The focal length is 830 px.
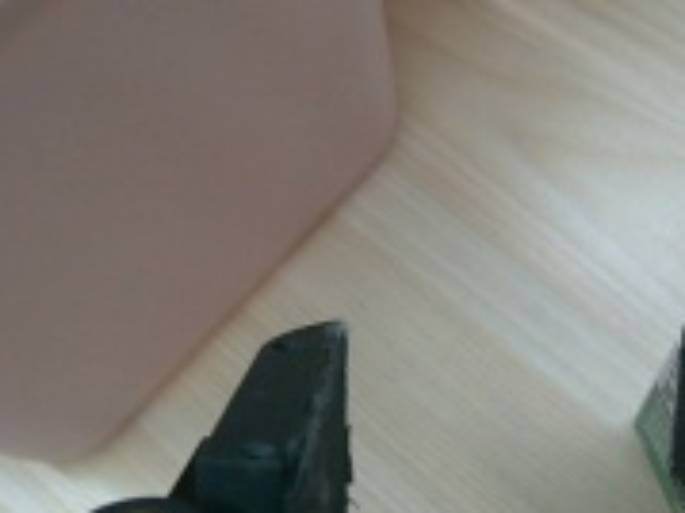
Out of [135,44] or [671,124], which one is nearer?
[135,44]

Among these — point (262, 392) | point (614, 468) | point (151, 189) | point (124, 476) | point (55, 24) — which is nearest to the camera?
point (262, 392)

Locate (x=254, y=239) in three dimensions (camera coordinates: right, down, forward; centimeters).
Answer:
(-2.2, -0.4, 22.1)

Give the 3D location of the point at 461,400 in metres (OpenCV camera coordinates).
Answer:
(0.031, 0.038, 0.216)

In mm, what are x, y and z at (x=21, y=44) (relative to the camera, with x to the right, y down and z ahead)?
(-48, -32, 136)

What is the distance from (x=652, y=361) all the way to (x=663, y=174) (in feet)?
0.19

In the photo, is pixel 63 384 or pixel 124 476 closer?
pixel 63 384

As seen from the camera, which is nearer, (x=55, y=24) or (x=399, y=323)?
(x=55, y=24)

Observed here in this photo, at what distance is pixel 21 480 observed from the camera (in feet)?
0.75

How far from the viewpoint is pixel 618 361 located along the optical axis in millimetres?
212

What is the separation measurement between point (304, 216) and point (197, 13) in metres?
0.08

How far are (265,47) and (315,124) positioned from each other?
0.03 metres

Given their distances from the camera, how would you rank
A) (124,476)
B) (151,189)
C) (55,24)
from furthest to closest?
(124,476), (151,189), (55,24)

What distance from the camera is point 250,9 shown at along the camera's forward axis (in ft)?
0.56

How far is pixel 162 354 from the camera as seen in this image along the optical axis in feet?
0.73

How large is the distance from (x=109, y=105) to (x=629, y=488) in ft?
0.48

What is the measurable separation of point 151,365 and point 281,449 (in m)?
0.15

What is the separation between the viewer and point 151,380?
8.84 inches

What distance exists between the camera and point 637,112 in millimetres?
243

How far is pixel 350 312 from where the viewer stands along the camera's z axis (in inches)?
9.16

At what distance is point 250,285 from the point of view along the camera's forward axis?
234 mm

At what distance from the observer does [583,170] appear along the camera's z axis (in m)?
0.24
